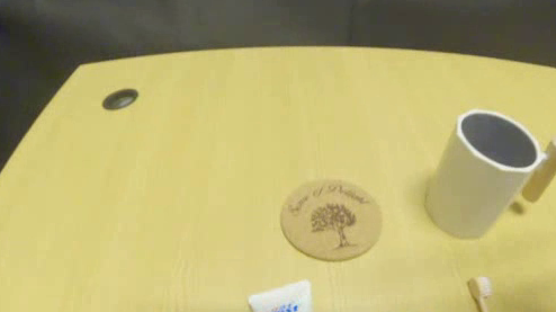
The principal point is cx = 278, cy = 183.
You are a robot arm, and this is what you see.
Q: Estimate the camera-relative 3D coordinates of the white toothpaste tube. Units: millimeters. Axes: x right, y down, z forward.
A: (2, 109, 249)
